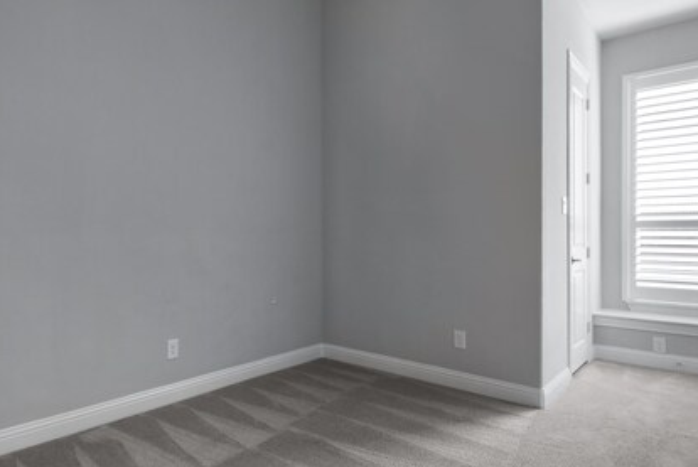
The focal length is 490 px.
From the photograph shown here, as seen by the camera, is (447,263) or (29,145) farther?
(447,263)

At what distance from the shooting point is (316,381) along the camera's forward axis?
3.52m

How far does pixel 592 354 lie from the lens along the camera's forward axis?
14.4ft

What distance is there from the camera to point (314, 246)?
4136 millimetres

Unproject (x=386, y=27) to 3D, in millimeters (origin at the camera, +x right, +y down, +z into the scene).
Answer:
(270, -1560, 3824)

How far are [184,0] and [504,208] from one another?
244cm

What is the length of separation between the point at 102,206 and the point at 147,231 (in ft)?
1.04

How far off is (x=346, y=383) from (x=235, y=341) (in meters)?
0.84

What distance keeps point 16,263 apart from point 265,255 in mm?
1718

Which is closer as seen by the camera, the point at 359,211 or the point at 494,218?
the point at 494,218

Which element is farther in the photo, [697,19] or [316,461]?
[697,19]

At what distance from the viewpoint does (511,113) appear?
10.7ft

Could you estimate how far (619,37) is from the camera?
183 inches

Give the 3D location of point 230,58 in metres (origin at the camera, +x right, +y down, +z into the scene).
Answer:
(-0.84, -1.22, 3.38)

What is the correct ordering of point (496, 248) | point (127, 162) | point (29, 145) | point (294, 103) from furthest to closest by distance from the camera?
point (294, 103), point (496, 248), point (127, 162), point (29, 145)

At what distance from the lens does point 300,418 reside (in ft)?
9.34

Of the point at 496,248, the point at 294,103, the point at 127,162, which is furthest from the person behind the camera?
the point at 294,103

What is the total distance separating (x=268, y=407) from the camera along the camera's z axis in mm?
3005

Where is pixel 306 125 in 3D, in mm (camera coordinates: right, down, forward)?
(-368, -883, 4050)

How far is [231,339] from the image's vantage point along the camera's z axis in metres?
3.41

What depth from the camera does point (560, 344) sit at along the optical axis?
3558 millimetres

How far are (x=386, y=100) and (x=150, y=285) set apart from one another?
2201mm

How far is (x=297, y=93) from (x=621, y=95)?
2.85 meters
